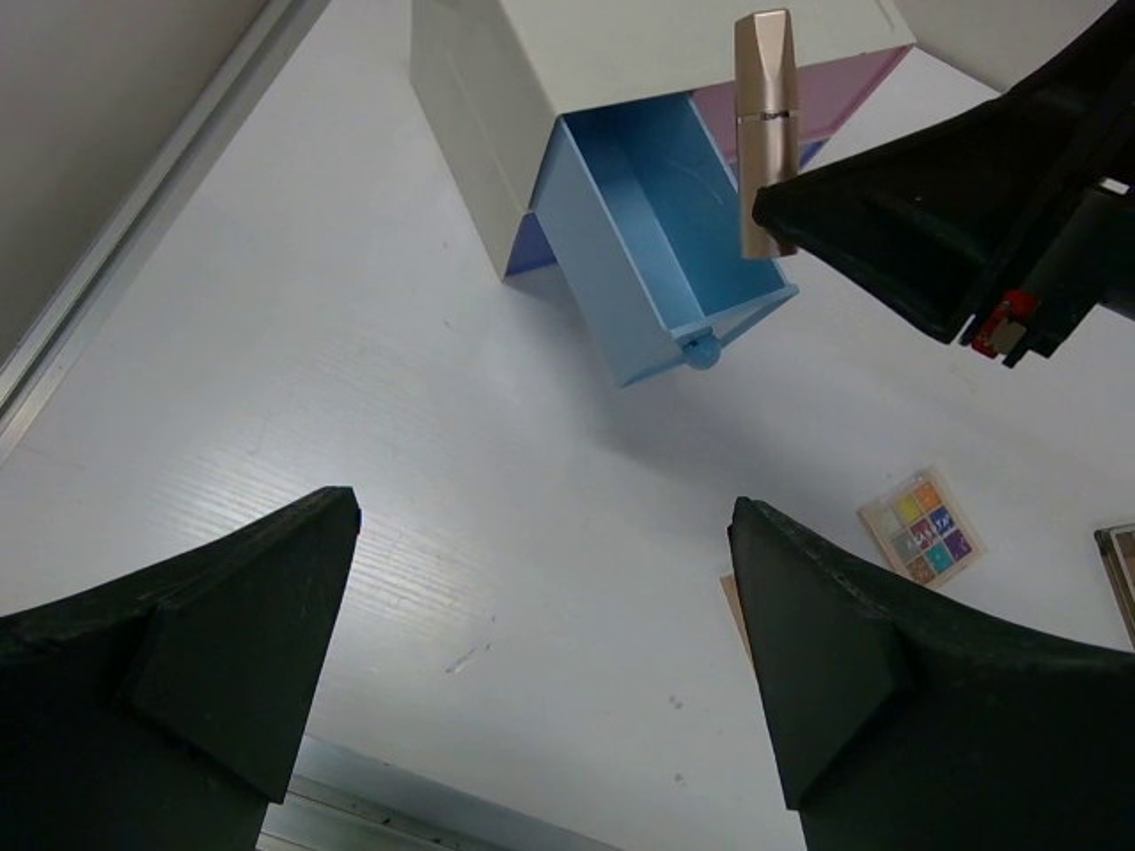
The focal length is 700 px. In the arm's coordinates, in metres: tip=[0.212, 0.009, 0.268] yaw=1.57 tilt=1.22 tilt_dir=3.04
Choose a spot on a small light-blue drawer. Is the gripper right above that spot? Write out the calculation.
Small light-blue drawer: pixel (635, 190)
Where the gripper would land: (438, 604)
Gap right in the picture ≈ 0.087 m
Gap up in the picture ≈ 0.222 m
Picture right, in the arm's axes = (cos(yaw), sin(yaw)) = (cos(1.57), sin(1.57)) = (0.001, 1.000)
Picture up, in the arm's axes = (-sin(yaw), cos(yaw)) = (-1.000, 0.001)
Move = gap right · picture right + gap up · picture up = 0.087 · (0.001, 1.000) + 0.222 · (-1.000, 0.001) = (-0.222, 0.087) m
Target = tip + move = (0.212, 0.009) + (-0.222, 0.087) = (-0.010, 0.096) m
Length of the move = √((-0.222)² + 0.087²) = 0.238 m
Lined up (within 0.02 m)? 0.238 ≥ 0.02, so no
